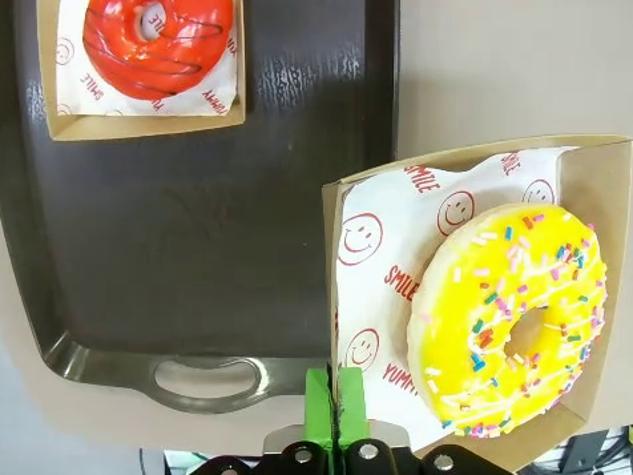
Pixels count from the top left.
distance camera point (x=291, y=20)
A rough figure will do. Tell me briefly.

Roughly 279 mm from the viewpoint.

Which is closest to the camera between point (x=224, y=55) and point (x=1, y=261)? Tell me briefly.

Going with point (x=224, y=55).

Point (x=1, y=261) from point (x=387, y=393), distance? A rough figure will do. Tell me briefly.

Roughly 353 mm in a straight line.

How far does the camera sit from point (x=557, y=300)? A rough figure will do. Tell me briefly.

Around 160 mm.

